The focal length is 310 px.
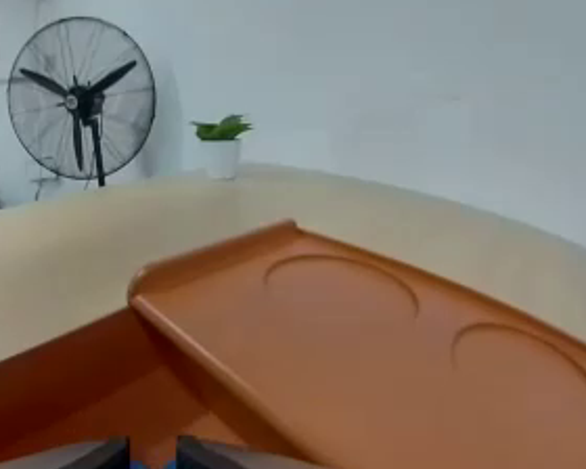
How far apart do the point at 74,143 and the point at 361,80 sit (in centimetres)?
121.4

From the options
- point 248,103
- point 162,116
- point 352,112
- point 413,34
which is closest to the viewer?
point 413,34

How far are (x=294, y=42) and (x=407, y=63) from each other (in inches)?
13.17

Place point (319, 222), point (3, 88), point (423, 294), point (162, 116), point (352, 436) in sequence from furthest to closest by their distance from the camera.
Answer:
point (3, 88), point (162, 116), point (319, 222), point (423, 294), point (352, 436)

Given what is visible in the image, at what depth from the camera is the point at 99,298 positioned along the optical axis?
245 millimetres

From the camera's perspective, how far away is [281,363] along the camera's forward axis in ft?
0.393

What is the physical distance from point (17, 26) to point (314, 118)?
2.702m

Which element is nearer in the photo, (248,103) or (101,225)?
(101,225)

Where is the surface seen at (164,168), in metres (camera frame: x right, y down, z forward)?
(-0.593, -0.334, 1.442)

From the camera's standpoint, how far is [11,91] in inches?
40.38

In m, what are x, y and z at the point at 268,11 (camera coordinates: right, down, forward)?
(-0.025, -0.690, 0.935)

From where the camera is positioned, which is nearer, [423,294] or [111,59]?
[423,294]

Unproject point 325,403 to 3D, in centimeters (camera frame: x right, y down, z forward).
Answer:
(1.4, 5.7, 10.6)

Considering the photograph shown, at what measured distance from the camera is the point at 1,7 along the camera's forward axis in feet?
5.222

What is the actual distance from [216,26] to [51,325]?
1195 mm

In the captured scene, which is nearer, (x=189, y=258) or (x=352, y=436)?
(x=352, y=436)

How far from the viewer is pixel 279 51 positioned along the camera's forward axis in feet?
3.146

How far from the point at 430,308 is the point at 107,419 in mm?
183

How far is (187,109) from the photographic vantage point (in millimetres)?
1250

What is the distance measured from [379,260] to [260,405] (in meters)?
0.130

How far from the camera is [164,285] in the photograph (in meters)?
0.155

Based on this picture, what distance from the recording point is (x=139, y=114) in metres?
1.244

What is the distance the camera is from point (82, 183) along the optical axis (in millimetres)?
2140
